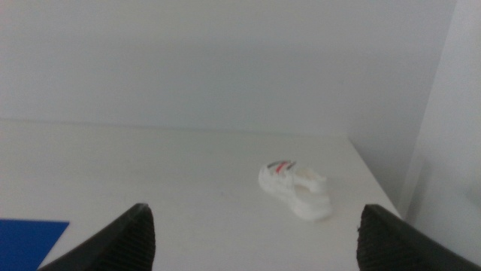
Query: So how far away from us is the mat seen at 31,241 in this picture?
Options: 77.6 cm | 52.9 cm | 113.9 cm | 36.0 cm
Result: 36.0 cm
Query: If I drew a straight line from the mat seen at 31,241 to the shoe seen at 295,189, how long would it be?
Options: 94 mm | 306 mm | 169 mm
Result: 306 mm
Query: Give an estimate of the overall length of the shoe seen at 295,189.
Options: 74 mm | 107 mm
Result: 107 mm
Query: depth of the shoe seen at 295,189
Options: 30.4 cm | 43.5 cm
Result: 43.5 cm
